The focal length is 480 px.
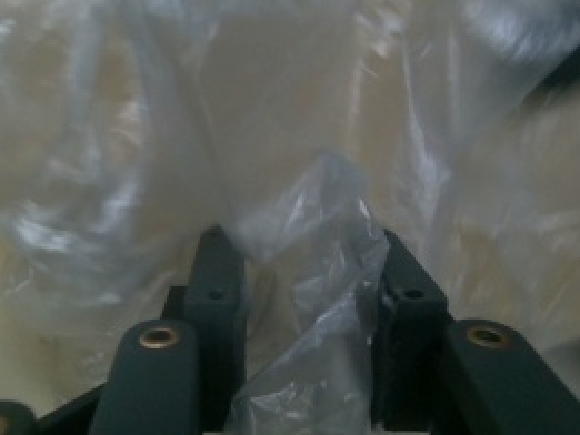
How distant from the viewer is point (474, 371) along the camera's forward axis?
0.067m

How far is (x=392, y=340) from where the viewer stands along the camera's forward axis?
79 millimetres

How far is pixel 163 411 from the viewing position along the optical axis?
5.5cm

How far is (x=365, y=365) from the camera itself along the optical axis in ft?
0.281

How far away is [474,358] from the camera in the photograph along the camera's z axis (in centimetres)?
7.0

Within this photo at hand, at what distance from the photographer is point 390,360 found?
0.259 feet

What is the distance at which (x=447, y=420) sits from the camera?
2.91 inches

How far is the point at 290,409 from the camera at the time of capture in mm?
87

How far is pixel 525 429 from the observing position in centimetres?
5.6
